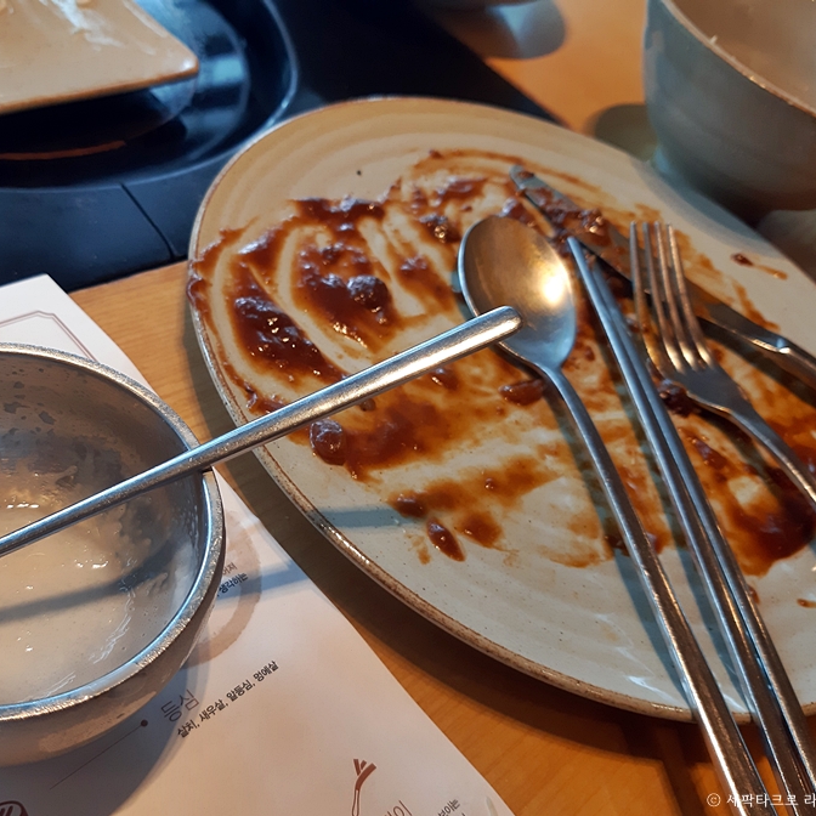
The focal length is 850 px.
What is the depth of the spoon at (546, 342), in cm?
23.6
